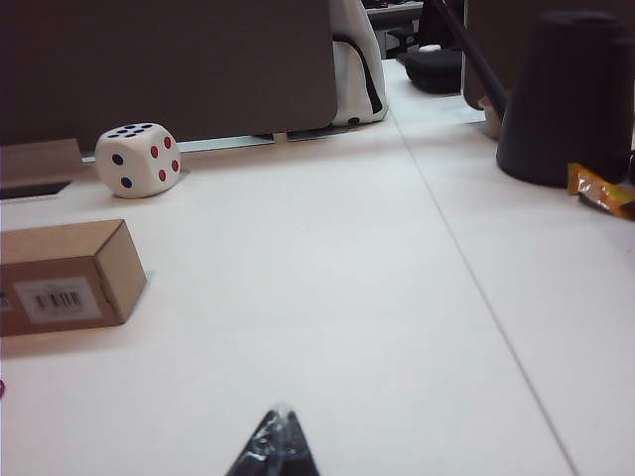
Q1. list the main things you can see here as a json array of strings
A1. ["white die", "brown cardboard box", "dark tapered container", "shiny orange wrapper", "dark grey panel", "white table"]

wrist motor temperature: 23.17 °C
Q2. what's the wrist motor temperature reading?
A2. the wrist motor is at 23.17 °C.

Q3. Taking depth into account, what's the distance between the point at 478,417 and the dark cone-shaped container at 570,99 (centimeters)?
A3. 36.1

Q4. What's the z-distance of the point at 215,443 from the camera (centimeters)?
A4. 26.6

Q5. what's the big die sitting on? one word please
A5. table

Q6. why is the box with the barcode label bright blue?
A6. it isn't blue, it's brown

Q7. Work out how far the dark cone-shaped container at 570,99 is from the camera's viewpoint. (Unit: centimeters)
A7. 46.7

